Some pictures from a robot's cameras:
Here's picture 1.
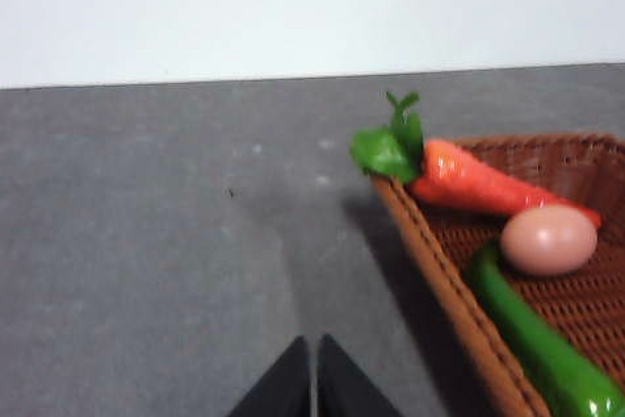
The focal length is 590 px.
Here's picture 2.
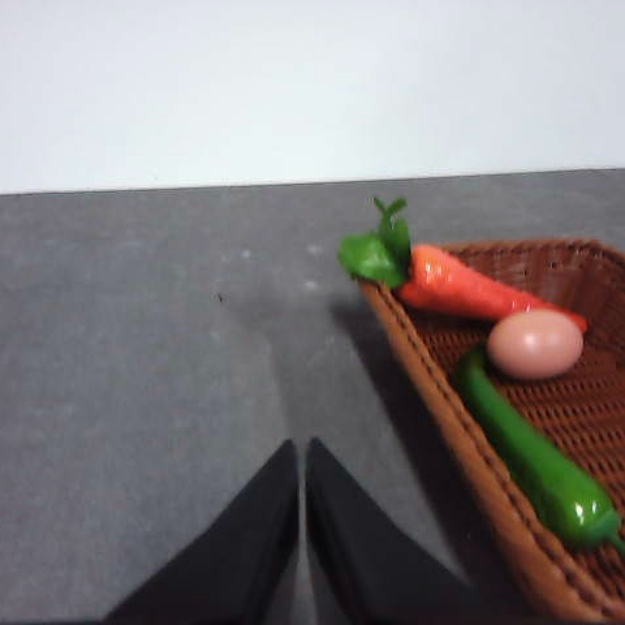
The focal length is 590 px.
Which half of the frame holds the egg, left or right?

Right.

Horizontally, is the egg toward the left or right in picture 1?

Right.

